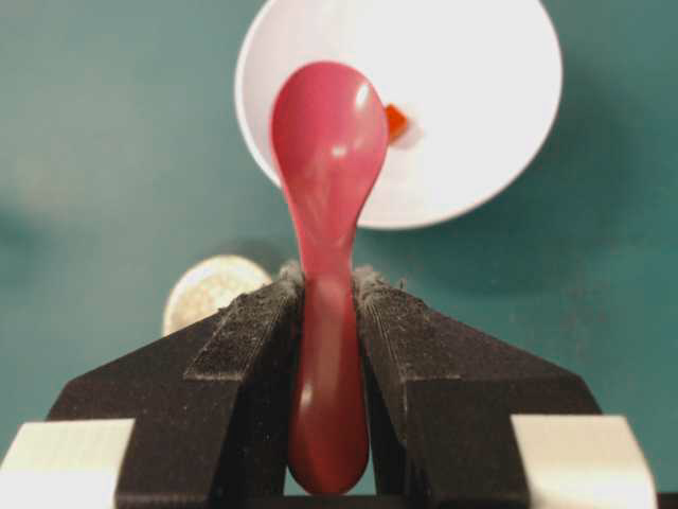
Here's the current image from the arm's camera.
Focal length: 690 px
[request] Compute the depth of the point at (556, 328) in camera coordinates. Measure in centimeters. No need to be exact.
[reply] It's roughly 35cm from the lens.
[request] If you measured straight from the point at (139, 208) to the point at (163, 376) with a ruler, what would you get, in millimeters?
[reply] Approximately 342mm.
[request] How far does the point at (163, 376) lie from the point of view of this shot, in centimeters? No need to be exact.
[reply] Maybe 9cm.
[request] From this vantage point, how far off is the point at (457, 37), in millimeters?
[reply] The point at (457, 37) sits about 372mm away.
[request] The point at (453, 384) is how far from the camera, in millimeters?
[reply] That's 84mm.
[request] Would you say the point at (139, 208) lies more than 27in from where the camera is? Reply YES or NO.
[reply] NO
